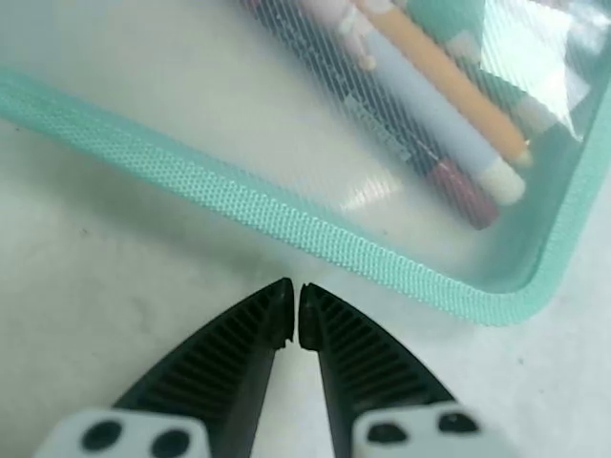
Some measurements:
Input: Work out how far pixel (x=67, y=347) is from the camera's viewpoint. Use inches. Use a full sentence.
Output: The camera is separated from pixel (x=67, y=347) by 5.9 in.
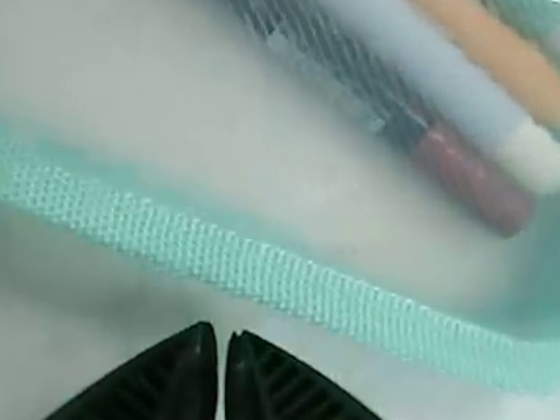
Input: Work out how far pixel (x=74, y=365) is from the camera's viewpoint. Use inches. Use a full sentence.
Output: The camera is separated from pixel (x=74, y=365) by 5.7 in.
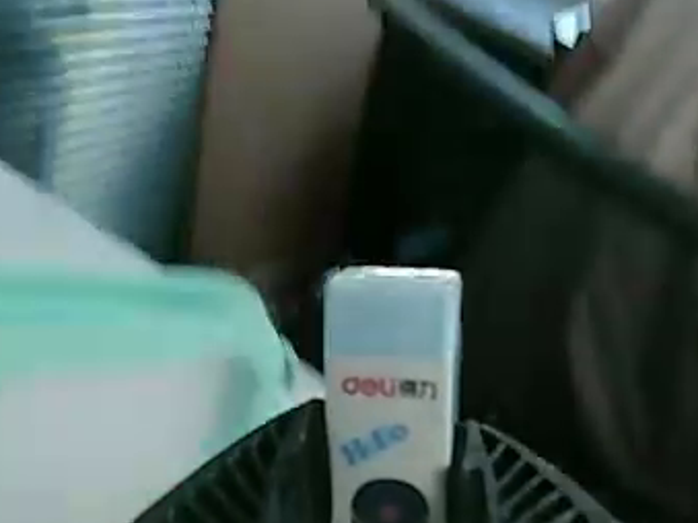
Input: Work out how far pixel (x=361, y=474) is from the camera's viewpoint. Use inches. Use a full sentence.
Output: The camera is separated from pixel (x=361, y=474) by 5.3 in.
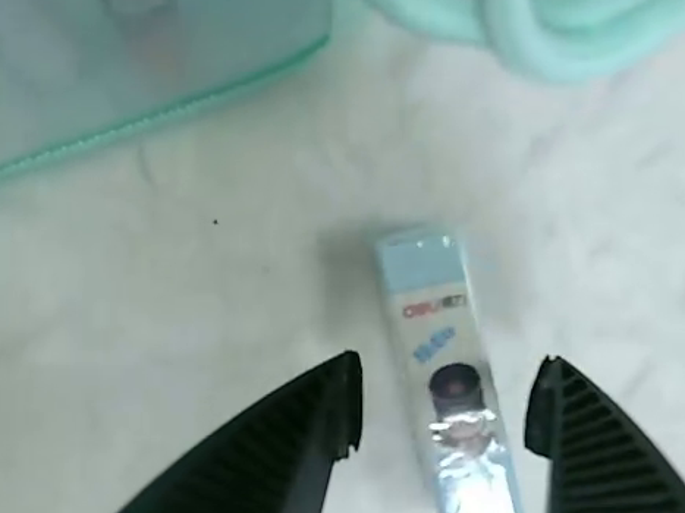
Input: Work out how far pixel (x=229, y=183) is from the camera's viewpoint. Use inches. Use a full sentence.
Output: The camera is separated from pixel (x=229, y=183) by 5.5 in.
